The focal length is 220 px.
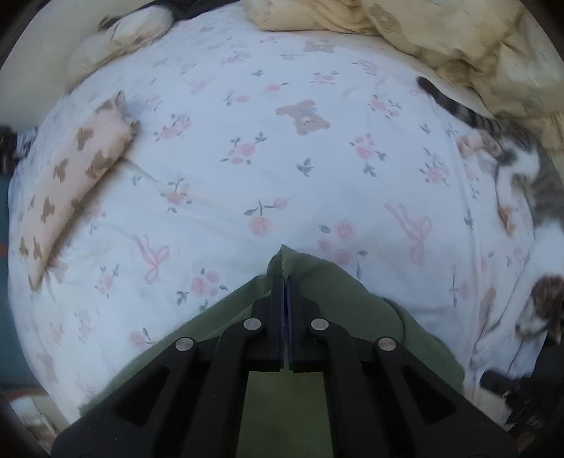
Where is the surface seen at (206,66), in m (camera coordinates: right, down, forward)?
(-0.141, -0.296, 0.301)

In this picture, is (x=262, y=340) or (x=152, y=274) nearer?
(x=262, y=340)

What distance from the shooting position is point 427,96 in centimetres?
25.6

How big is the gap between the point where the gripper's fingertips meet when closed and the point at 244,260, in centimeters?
7.6

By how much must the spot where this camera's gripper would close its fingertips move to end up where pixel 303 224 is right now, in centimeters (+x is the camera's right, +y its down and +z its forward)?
(1.9, -3.7, 7.2)

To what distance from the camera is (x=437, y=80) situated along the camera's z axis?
27.6 cm

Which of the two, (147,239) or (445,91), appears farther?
(445,91)

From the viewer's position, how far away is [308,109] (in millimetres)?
248

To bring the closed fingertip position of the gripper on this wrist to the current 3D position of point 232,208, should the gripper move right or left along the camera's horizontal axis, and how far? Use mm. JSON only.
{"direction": "left", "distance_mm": 51}

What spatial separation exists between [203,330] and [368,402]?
0.524 feet

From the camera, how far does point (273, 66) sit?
286mm

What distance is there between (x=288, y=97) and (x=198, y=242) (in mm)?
217

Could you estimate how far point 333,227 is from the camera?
199 millimetres

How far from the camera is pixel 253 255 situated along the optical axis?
7.78 inches

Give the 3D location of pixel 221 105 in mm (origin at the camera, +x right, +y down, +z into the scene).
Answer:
(-84, -167, 258)

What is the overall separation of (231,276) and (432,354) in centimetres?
20.3

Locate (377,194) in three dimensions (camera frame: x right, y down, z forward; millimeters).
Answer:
(97, -33, 206)

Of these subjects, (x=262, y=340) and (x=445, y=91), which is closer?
(x=262, y=340)

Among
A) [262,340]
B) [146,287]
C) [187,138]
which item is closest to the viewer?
[262,340]

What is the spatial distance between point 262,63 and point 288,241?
30.4cm

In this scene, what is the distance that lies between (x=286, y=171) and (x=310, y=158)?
3.1 cm

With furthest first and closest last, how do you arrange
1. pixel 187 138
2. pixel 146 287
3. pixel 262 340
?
pixel 187 138, pixel 146 287, pixel 262 340

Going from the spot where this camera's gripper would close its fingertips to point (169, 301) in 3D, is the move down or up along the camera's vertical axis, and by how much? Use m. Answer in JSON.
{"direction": "down", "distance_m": 0.041}

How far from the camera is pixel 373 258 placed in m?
0.187

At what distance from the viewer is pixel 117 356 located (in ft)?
0.546

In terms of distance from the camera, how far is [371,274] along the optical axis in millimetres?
183

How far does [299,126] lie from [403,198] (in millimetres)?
144
